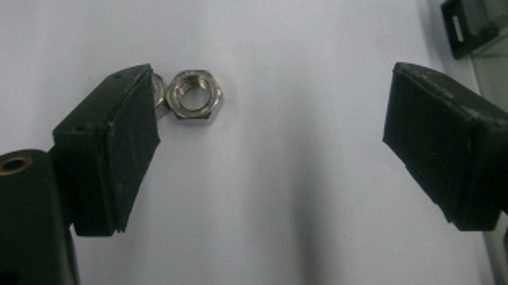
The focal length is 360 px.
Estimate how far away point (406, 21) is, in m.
0.17
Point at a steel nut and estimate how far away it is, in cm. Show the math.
Pixel: (191, 80)
Opposite edges: (166, 97), (222, 97)
Apparent size = 222 - 166 = 56 px
Real size ≈ 2.2 cm
Distance from the camera = focal length · real size / apparent size = 360 · 2.2 / 56 = 14.1 cm
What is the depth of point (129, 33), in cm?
16.1
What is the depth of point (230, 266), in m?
0.13
